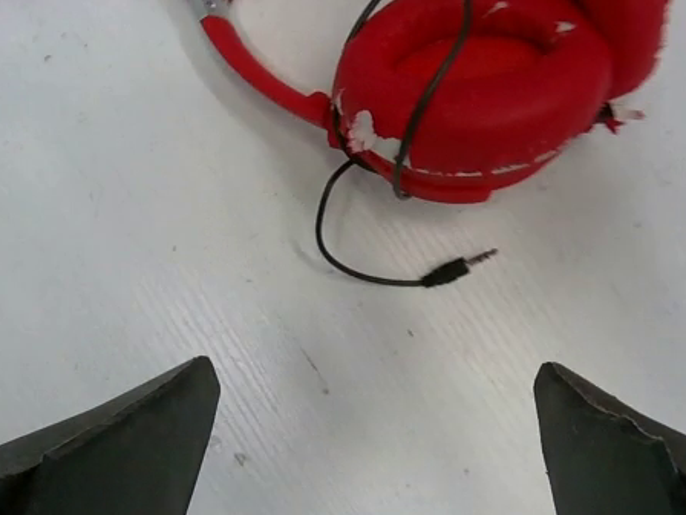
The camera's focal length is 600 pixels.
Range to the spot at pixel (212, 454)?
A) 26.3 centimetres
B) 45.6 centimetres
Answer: A) 26.3 centimetres
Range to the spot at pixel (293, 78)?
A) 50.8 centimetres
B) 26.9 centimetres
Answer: B) 26.9 centimetres
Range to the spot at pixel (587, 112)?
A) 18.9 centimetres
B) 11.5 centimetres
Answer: A) 18.9 centimetres
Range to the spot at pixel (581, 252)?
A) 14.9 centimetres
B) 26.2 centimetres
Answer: B) 26.2 centimetres
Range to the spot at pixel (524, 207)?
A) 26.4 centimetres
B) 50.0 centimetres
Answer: A) 26.4 centimetres
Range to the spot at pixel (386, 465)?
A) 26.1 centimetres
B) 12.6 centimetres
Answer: A) 26.1 centimetres
